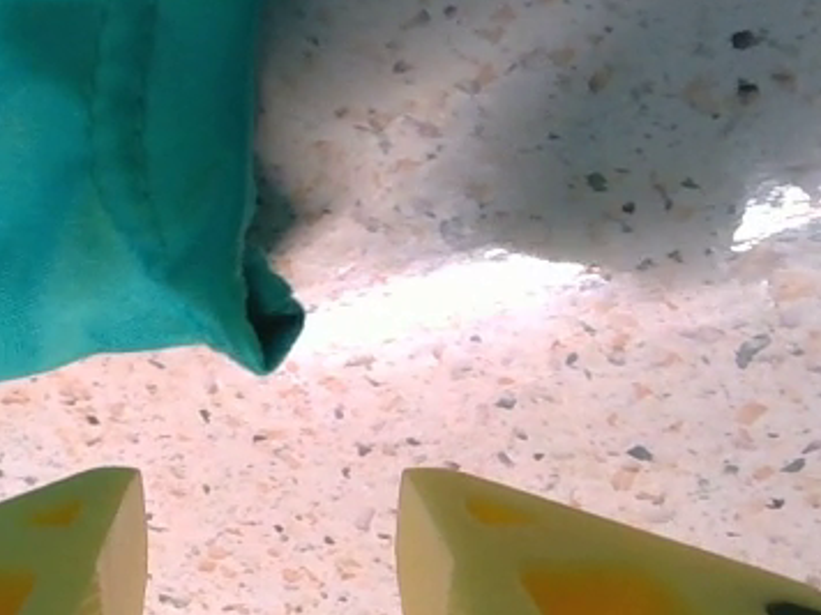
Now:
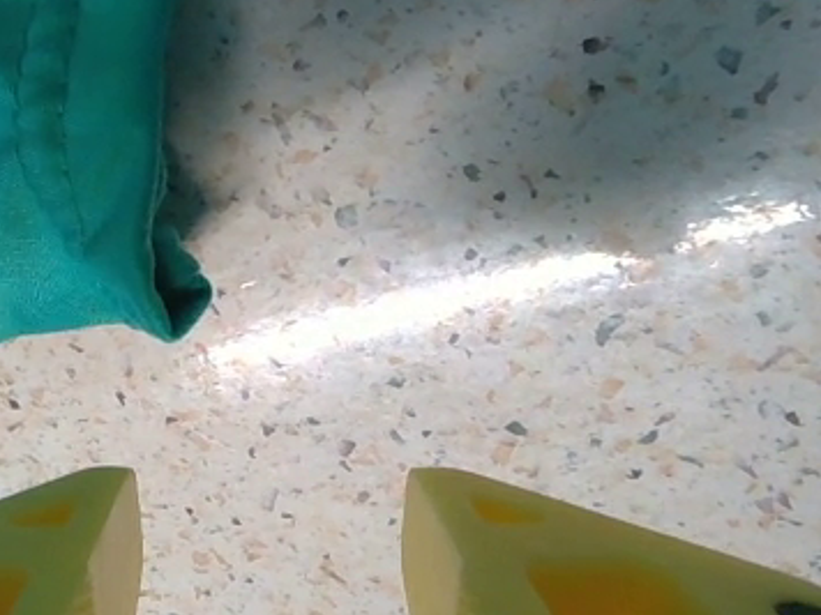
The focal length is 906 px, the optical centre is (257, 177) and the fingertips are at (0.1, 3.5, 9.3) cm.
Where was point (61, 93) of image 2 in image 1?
[138, 108]
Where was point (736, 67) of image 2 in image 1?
out of view
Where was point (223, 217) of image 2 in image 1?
[315, 231]
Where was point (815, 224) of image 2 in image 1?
out of view
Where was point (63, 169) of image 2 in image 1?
[143, 191]
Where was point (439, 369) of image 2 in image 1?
[554, 390]
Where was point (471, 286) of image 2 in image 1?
[593, 304]
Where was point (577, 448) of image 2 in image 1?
[710, 474]
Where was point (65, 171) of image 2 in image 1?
[145, 193]
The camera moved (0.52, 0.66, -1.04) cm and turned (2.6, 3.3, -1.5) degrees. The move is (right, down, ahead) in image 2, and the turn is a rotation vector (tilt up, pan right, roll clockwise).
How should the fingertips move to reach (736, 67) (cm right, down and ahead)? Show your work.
Match in image 1: out of view, so can't triangulate
Depth ≈ 9.9 cm
Right of the camera = (x − centre x) × depth / focal length = (736 − 257) × 9.9 / 906 = 5.2 cm
Down from the camera = (y − centre y) × depth / focal length = (67 − 177) × 9.9 / 906 = -1.2 cm
Offset = (right, down, depth) − fingertips = (5.2, -1.2, 9.9) − (0.1, 3.5, 9.3) = (5.1, -4.7, 0.6) cm
Between the fingers? no
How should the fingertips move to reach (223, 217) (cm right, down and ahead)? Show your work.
Match in image 1: (315, 231)
Lens distortion: small
Without the rotation = (315, 231) rotated by (-2.6, -3.3, 1.5) degrees = (261, 273)
Disparity in y = 273 − 217 = 56 px
Pixels from centre = 273 − 177 = 96 px
Depth = (focal length × move down − pixels from centre × move ahead) / disparity = (906 × 0.66 − 96 × (-1.04)) / 56 = (597.96 − (-99.84)) / 56 = 697.8 / 56 = 12.5 cm
Right of the camera = (x − centre x) × depth / focal length = (223 − 257) × 12.5 / 906 = -0.5 cm
Down from the camera = (y − centre y) × depth / focal length = (217 − 177) × 12.5 / 906 = 0.6 cm
Offset = (right, down, depth) − fingertips = (-0.5, 0.6, 12.5) − (0.1, 3.5, 9.3) = (-0.6, -2.9, 3.2) cm
Between the fingers? no
